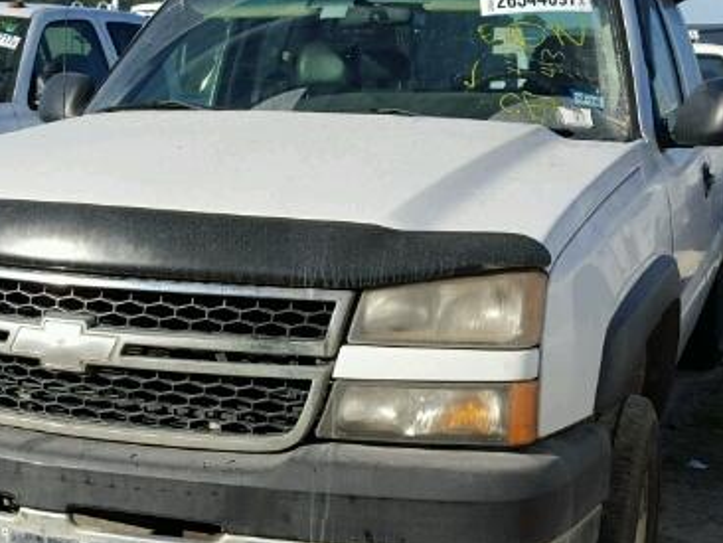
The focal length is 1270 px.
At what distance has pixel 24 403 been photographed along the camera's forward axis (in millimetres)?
2554

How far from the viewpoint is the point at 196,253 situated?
239 centimetres

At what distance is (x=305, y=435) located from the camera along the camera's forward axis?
238 cm

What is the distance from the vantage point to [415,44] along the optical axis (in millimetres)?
3919

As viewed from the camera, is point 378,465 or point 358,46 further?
point 358,46

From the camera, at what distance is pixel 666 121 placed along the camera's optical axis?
388 cm

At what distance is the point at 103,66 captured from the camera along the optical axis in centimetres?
825

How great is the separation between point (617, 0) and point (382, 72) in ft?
2.42

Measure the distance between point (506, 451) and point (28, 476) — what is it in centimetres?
92

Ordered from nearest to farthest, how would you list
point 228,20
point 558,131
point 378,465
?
point 378,465, point 558,131, point 228,20

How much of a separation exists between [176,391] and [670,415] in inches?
156

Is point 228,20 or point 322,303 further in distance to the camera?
point 228,20

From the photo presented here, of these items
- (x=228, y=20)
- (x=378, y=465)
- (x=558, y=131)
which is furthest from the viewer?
(x=228, y=20)

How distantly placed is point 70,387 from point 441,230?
31.4 inches

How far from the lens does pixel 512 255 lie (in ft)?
7.76

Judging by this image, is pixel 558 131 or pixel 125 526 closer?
pixel 125 526

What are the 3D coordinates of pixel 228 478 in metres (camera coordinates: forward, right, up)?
(2.33, -0.25, -0.38)

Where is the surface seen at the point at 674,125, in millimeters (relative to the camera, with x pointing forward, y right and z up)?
(3703, 887, 415)

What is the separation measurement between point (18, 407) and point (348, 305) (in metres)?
0.74

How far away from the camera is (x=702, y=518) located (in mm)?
4597

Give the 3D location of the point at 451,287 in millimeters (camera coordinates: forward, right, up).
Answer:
(2378, 166, -30)

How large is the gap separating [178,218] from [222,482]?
1.71 feet

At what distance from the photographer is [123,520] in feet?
7.98
